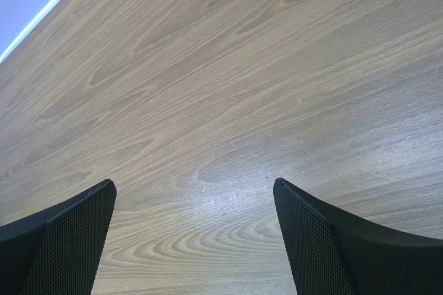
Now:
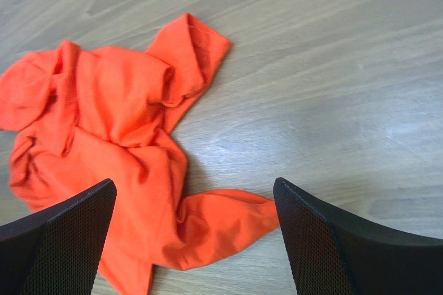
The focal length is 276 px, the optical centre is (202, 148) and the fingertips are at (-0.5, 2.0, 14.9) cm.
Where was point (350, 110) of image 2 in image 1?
[297, 136]
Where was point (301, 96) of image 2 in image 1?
[259, 129]
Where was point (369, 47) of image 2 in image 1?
[303, 84]
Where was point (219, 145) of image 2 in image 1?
[200, 179]
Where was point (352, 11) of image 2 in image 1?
[286, 59]
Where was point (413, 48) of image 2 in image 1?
[334, 82]
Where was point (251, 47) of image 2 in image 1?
[216, 95]
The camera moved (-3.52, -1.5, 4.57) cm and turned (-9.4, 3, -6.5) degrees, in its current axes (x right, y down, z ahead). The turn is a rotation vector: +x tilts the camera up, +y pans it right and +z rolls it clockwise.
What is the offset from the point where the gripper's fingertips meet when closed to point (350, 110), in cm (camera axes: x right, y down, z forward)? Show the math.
Match in image 1: (297, 136)
Lens distortion: small
With the camera's turn undone = (297, 136) rotated by (9.4, -3, 6.5) degrees = (286, 101)
Shift in x = 286 − 350 = -64 px
Pixels from centre = 286 − 202 = 84 px
Depth = (focal length × move right − pixels from centre × move ahead) / shift = (276 × (-3.52) − 84 × 4.57) / (-64) = (-971.52 − 383.88) / (-64) = -1355.4 / (-64) = 21.2 cm
Right of the camera = (x − centre x) × depth / focal length = (350 − 202) × 21.2 / 276 = 11.4 cm
Down from the camera = (y − centre y) × depth / focal length = (110 − 148) × 21.2 / 276 = -2.9 cm
From the fingertips = (right, down, depth) − fingertips = (11.4, -2.9, 21.2) − (-0.5, 2.0, 14.9) = (11.9, -4.9, 6.3) cm
Between the fingers? no
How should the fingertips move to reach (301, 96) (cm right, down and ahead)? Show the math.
Match in image 1: (259, 129)
Lens distortion: small
With the camera's turn undone = (259, 129) rotated by (9.4, -3, 6.5) degrees = (250, 89)
Shift in x = 250 − 301 = -51 px
Pixels from centre = 250 − 202 = 48 px
Depth = (focal length × move right − pixels from centre × move ahead) / shift = (276 × (-3.52) − 48 × 4.57) / (-51) = (-971.52 − 219.36) / (-51) = -1190.88 / (-51) = 23.4 cm
Right of the camera = (x − centre x) × depth / focal length = (301 − 202) × 23.4 / 276 = 8.4 cm
Down from the camera = (y − centre y) × depth / focal length = (96 − 148) × 23.4 / 276 = -4.4 cm
From the fingertips = (right, down, depth) − fingertips = (8.4, -4.4, 23.4) − (-0.5, 2.0, 14.9) = (8.9, -6.4, 8.5) cm
Between the fingers? no
